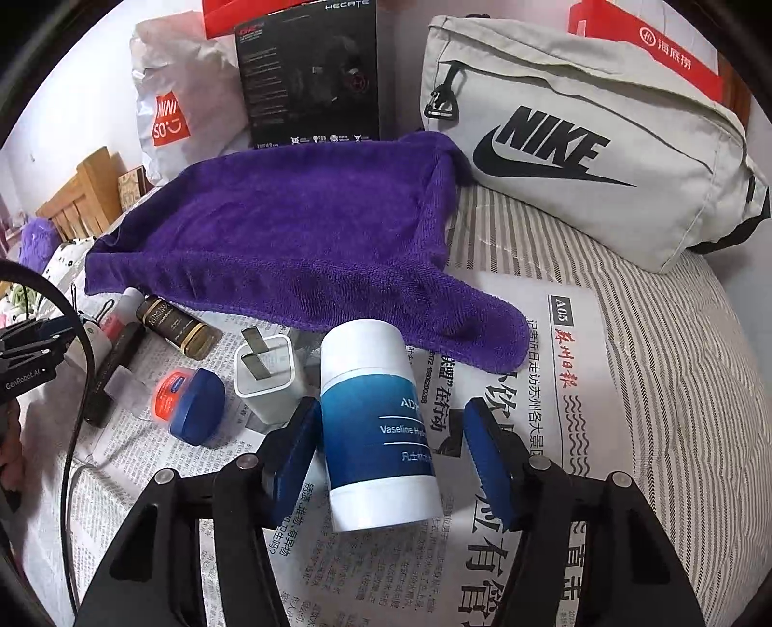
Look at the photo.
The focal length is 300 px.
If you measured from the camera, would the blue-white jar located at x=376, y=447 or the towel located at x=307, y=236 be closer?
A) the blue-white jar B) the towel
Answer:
A
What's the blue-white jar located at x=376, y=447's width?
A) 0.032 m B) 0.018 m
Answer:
A
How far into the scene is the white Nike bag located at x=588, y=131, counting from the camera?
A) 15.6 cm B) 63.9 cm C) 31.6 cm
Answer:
A
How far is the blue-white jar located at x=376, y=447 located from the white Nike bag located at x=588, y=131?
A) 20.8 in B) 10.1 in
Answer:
B
